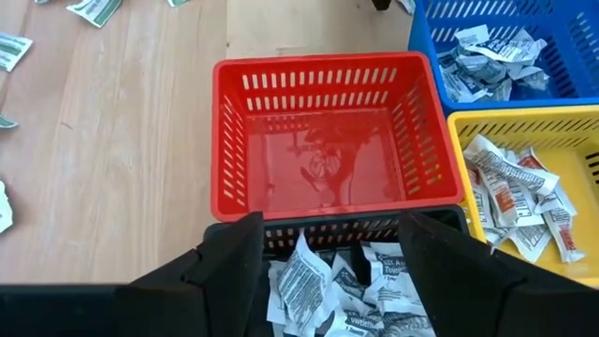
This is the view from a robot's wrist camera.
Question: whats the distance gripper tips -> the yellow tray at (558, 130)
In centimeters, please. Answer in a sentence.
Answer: From the end effector fingertips to the yellow tray at (558, 130) it is 22 cm.

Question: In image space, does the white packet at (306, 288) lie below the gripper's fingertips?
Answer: Yes.

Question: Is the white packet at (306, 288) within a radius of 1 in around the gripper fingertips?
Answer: no

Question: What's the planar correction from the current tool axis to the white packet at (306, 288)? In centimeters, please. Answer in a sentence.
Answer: Aligning the claw with the white packet at (306, 288) in the gripper's frame takes 1 cm to the left and 7 cm down.

